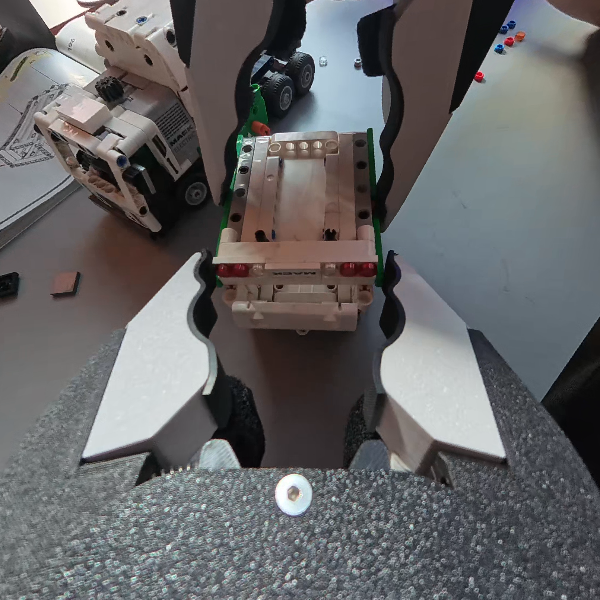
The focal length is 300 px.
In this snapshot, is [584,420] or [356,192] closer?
[356,192]

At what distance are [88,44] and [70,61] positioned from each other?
2.6cm

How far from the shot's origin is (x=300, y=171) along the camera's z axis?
16.7cm

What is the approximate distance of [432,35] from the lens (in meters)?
0.10

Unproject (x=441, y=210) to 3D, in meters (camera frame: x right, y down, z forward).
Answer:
(0.099, -0.064, 0.208)

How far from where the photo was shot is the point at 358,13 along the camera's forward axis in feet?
1.00

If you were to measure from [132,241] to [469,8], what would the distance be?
22.4 cm

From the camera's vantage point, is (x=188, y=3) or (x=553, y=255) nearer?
(x=188, y=3)

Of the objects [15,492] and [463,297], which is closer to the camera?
[15,492]

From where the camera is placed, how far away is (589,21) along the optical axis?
24.5cm

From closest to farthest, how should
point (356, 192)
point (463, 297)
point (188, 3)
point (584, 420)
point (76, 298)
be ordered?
point (188, 3)
point (356, 192)
point (463, 297)
point (76, 298)
point (584, 420)

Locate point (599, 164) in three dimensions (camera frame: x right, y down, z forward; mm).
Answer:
(215, -99, 212)

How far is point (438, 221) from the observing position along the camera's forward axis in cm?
20.6

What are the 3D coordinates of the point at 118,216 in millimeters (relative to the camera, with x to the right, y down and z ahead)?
(-141, -66, 228)

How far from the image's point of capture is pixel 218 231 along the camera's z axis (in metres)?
0.22

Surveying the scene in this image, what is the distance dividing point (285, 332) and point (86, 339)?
0.13 m

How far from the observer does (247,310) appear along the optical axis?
0.450 ft

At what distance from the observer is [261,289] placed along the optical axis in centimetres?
14.4

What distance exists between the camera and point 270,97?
0.23m

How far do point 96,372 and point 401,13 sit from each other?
141 mm

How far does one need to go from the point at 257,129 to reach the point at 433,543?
0.25 m

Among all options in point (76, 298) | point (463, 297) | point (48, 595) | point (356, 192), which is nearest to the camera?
point (48, 595)

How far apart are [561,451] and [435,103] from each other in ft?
0.39
